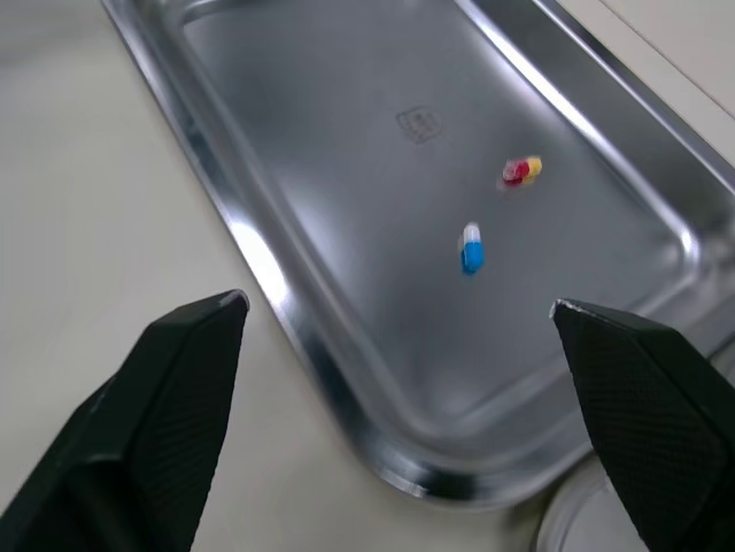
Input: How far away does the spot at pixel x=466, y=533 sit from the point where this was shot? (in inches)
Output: The depth is 5.8 in.
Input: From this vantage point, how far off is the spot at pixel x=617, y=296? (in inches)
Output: Roughly 7.6 in.
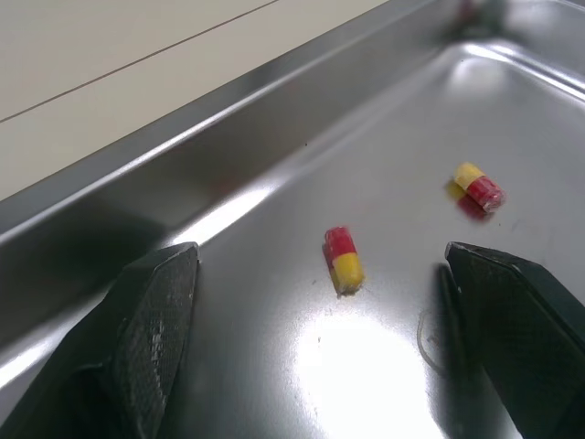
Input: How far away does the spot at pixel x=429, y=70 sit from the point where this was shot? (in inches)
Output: The depth is 6.0 in.
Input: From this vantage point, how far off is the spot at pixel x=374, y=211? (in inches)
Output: Roughly 4.5 in.
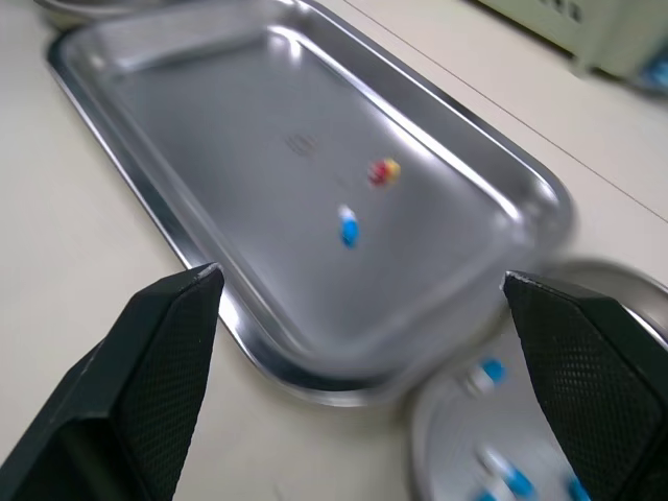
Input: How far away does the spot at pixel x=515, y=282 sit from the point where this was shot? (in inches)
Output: The depth is 3.9 in.
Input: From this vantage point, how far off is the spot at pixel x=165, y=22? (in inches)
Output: Roughly 11.3 in.
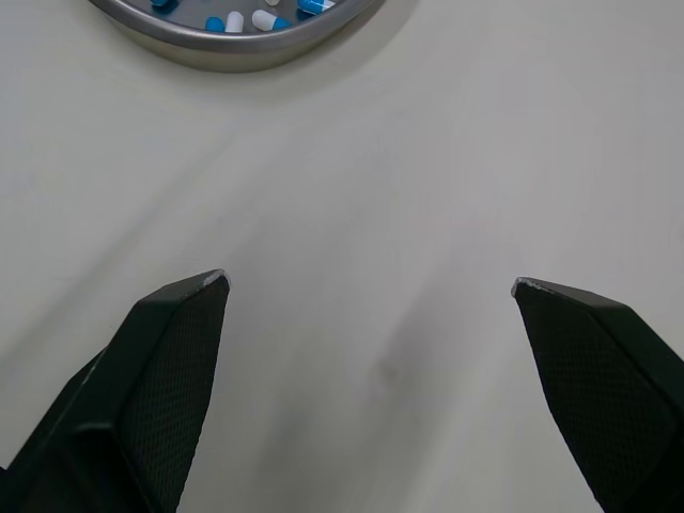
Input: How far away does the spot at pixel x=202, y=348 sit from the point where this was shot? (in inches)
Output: The depth is 3.2 in.
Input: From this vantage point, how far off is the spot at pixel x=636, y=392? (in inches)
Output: Roughly 2.4 in.
